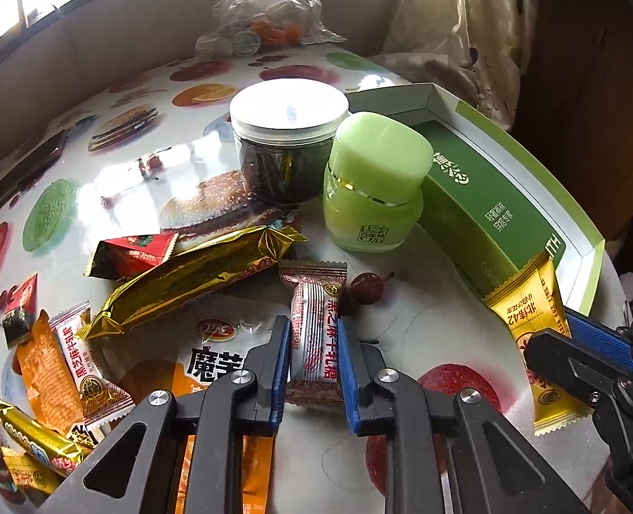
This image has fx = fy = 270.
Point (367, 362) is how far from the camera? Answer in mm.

About 89 millimetres

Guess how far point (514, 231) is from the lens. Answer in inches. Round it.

About 7 inches

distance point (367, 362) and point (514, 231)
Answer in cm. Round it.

About 17 centimetres

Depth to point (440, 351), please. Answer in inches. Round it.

About 5 inches

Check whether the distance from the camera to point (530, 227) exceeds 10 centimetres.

Yes

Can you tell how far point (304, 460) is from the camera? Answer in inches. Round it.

About 4 inches

